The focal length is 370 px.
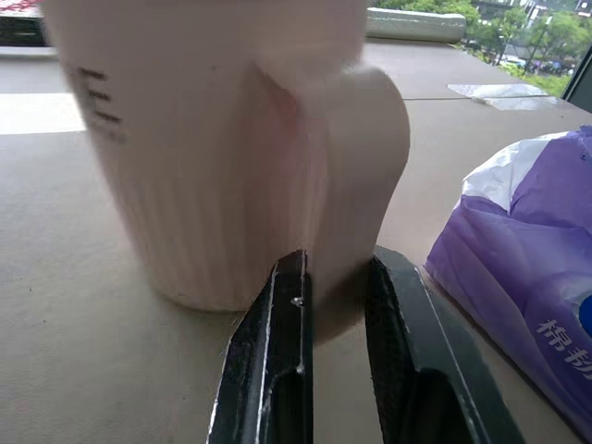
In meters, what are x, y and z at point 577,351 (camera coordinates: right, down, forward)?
(0.083, 0.037, 0.104)

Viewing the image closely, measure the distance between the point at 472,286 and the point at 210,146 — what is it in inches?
4.27

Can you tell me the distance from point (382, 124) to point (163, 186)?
5.3cm

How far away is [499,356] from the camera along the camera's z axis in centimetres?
12.8

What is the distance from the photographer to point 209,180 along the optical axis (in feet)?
0.28

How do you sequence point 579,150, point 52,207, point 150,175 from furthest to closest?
1. point 52,207
2. point 579,150
3. point 150,175

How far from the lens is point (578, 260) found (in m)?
0.11

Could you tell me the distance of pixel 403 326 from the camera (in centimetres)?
6.3

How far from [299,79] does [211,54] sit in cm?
1.8

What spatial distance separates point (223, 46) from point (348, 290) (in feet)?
0.18

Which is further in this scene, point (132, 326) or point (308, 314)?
point (132, 326)

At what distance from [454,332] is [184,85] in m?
0.07

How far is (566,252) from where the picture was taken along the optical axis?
109mm

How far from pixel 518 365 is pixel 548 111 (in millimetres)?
346

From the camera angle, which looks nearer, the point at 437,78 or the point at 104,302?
the point at 104,302

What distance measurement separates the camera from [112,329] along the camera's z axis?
12.1cm

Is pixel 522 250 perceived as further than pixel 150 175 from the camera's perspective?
Yes

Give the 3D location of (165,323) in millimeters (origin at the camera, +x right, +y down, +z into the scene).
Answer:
(-43, 35, 125)

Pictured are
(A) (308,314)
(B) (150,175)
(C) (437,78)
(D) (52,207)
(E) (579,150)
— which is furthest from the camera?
(C) (437,78)

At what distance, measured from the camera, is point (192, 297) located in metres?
0.12

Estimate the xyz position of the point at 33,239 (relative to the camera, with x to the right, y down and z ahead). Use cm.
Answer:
(-10.8, 0.7, 15.1)

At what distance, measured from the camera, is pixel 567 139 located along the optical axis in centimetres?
11.9

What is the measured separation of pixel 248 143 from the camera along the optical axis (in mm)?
82
